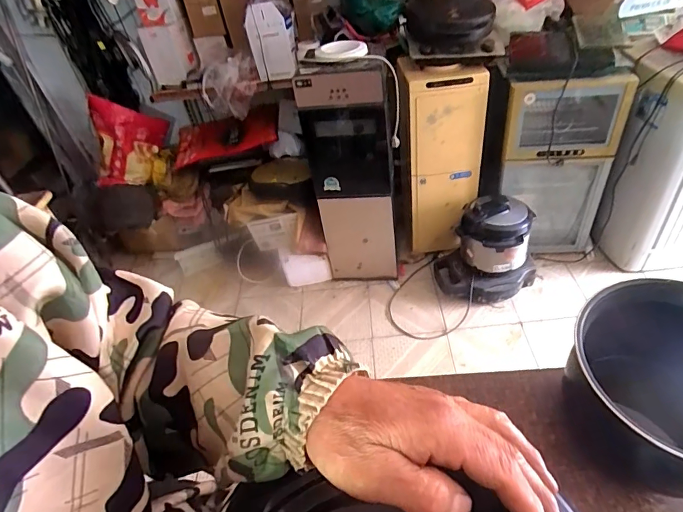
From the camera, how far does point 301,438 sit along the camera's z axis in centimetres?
24.6

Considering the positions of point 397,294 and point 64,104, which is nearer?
point 397,294

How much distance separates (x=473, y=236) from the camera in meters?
1.61

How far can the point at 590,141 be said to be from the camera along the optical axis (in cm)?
154.2

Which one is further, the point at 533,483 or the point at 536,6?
the point at 536,6

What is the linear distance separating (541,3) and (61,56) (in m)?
2.14

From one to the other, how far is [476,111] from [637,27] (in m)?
0.89

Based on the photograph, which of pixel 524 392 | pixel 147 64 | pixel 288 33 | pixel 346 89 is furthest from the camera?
pixel 147 64

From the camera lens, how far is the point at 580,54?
1.34 m

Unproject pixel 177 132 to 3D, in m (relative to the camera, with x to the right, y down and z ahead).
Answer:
(-0.835, -0.631, 2.259)

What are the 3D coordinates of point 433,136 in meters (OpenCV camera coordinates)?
(0.356, -0.457, 1.611)

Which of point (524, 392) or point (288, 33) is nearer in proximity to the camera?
point (524, 392)

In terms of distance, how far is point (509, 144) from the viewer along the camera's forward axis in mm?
1611

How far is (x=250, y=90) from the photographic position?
1.81m

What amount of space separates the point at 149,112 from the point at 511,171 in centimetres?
179.6

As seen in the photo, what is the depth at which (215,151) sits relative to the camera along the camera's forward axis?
2117mm

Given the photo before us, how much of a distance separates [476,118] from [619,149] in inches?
22.53

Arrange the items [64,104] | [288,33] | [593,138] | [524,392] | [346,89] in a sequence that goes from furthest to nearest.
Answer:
1. [64,104]
2. [288,33]
3. [593,138]
4. [346,89]
5. [524,392]

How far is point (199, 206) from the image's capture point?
2.15m

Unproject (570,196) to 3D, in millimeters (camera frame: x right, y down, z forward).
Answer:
(1022, -265, 1833)

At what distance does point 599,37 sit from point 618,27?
7.2 cm

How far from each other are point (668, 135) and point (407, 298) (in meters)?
1.13

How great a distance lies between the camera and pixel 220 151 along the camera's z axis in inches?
82.68
